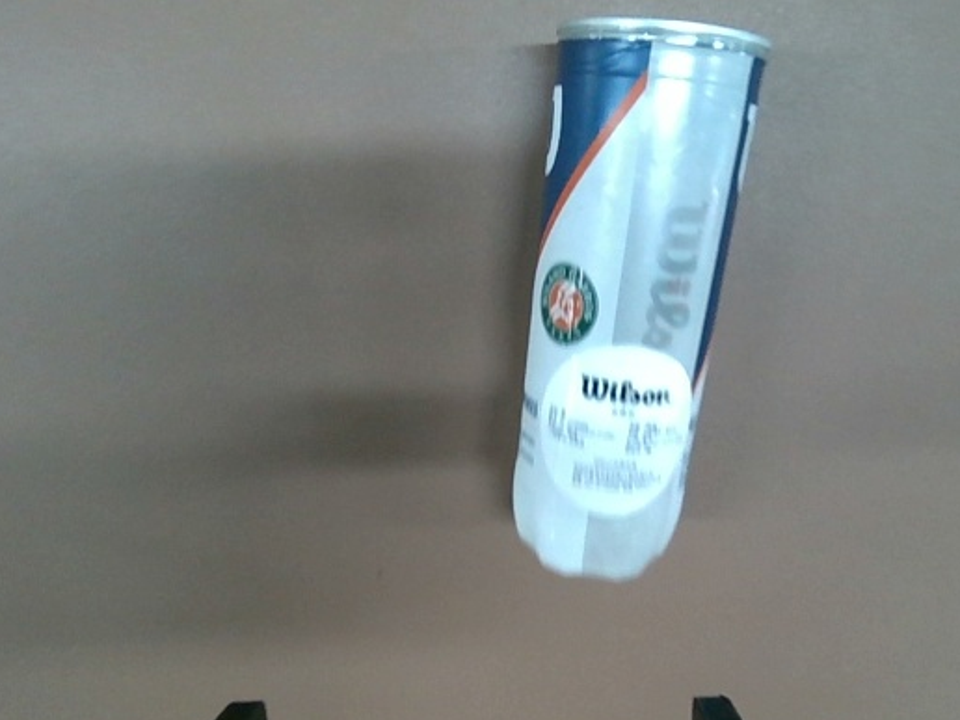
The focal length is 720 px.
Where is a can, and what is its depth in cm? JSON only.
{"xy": [655, 95], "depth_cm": 23.5}
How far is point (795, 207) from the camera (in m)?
0.31
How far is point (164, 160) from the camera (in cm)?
30.5
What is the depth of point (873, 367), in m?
0.34
